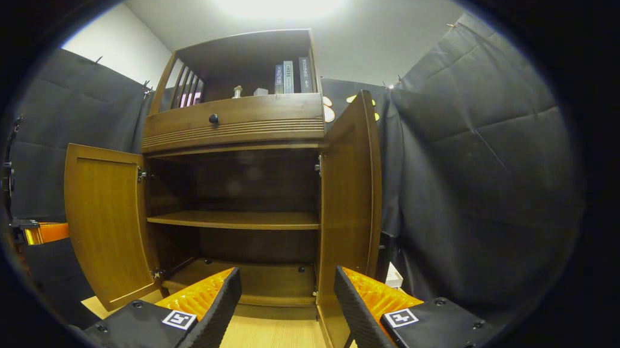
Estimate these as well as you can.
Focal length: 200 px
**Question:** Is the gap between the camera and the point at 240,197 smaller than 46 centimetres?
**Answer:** No

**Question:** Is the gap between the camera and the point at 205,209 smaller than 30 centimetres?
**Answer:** No

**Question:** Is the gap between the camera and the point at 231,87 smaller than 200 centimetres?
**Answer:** Yes

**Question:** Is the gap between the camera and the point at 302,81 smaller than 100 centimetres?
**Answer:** Yes

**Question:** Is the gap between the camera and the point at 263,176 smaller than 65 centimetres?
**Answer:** No

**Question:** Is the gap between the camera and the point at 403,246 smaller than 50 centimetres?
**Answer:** No

